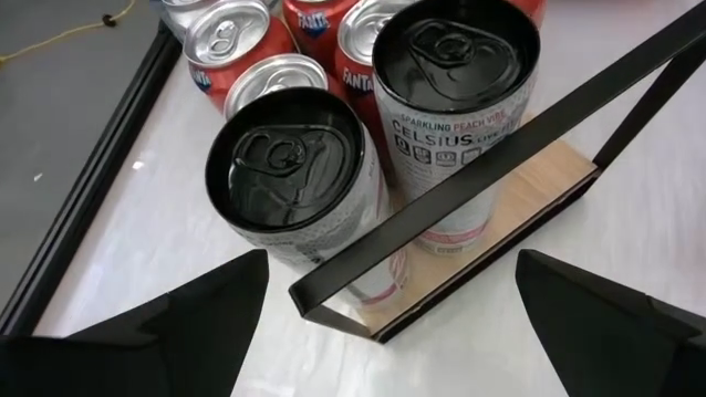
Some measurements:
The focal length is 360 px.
From this vantage point, how far off is the black rail at column 485, row 175? [mm] Answer in a sentence.
=> Measured from the camera, the black rail at column 485, row 175 is 121 millimetres away.
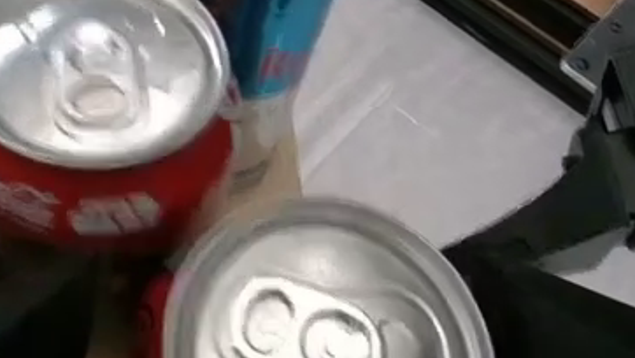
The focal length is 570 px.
From this vantage point, how far off is pixel column 470, row 99? [mm] Answer in a sentence.
=> Measured from the camera, pixel column 470, row 99 is 361 millimetres away.
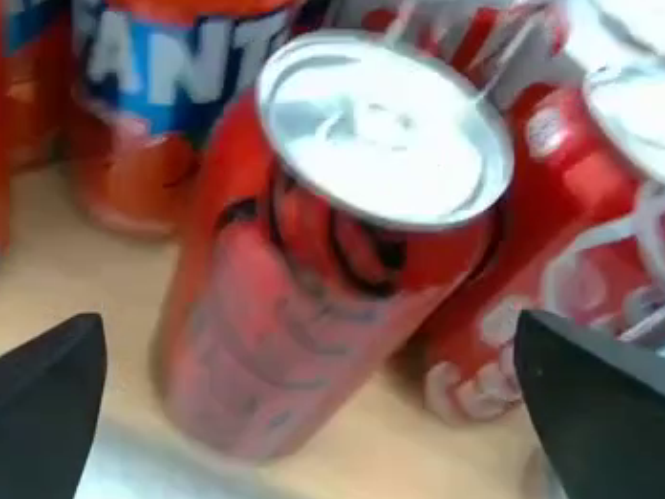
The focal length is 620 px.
From this vantage point, how far off is the dark red cola can at column 341, row 232? [mm] Answer in a sentence.
=> Measured from the camera, the dark red cola can at column 341, row 232 is 123 millimetres away.
